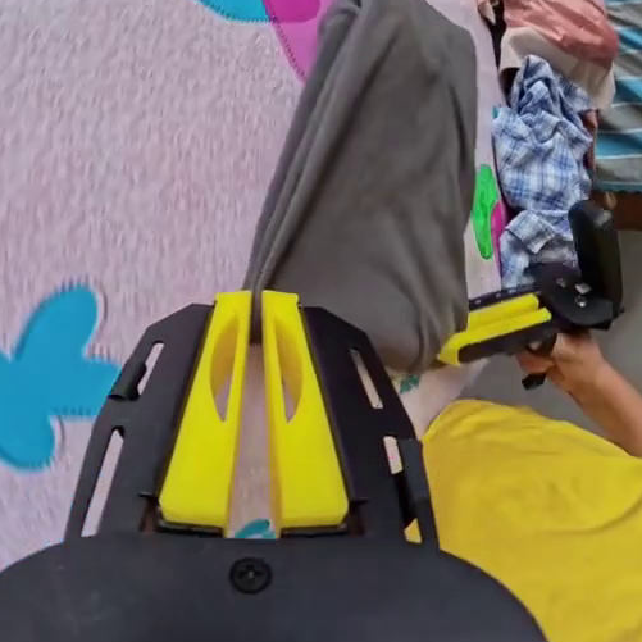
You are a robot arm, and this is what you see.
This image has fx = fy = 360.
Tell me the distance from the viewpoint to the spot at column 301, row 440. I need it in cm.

7.8 cm

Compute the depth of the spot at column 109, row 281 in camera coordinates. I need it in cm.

15.4 cm

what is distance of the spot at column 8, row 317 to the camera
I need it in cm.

12.0 cm

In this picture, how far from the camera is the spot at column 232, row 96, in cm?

18.7 cm

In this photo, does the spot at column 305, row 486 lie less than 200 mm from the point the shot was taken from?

yes

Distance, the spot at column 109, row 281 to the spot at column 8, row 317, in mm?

52 mm

